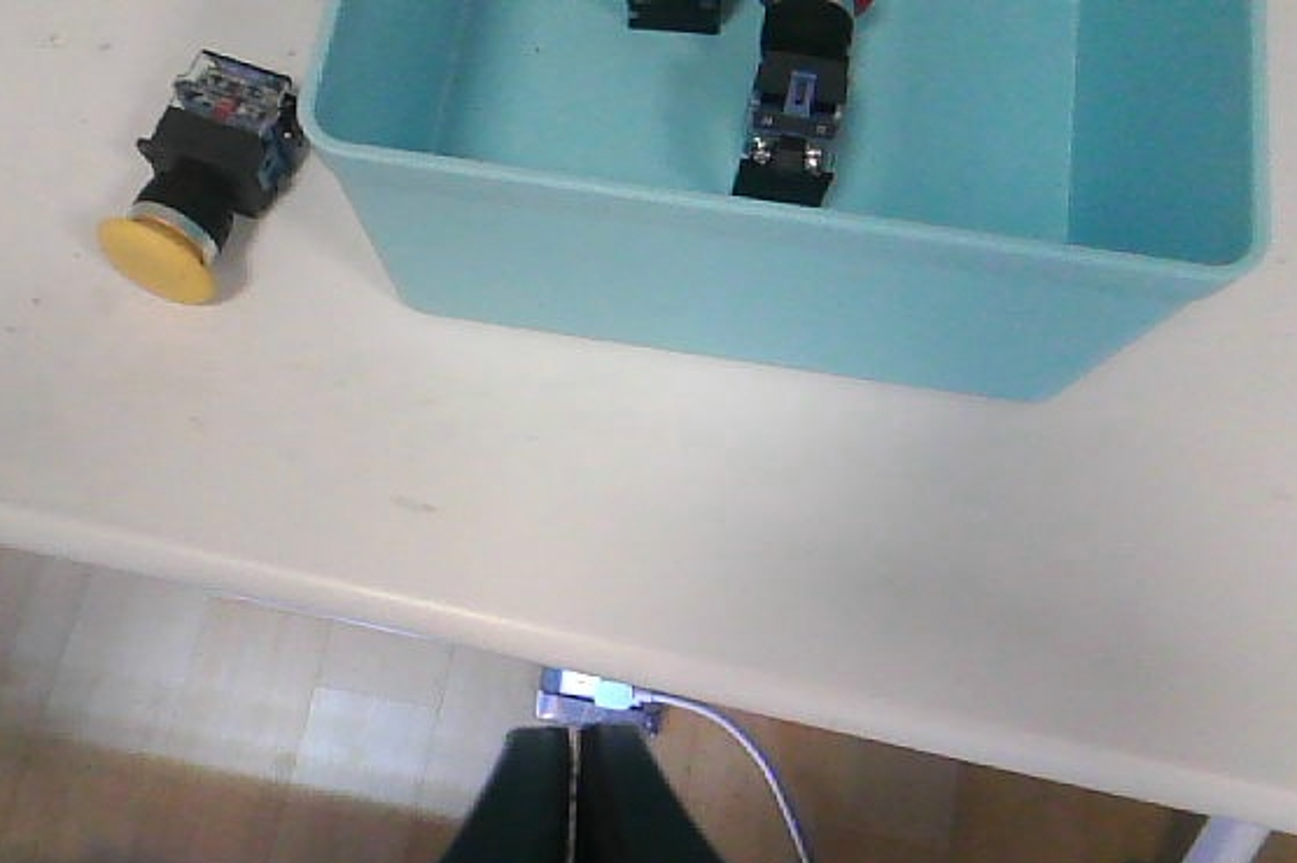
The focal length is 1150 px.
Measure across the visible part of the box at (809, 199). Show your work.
Physical span ≈ 22.8 cm
Endpoints: (351, 199), (1263, 199)
Span in the image = 1263 − 351 = 912 px
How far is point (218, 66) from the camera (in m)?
0.381
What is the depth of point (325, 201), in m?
0.399
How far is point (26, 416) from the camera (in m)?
0.378
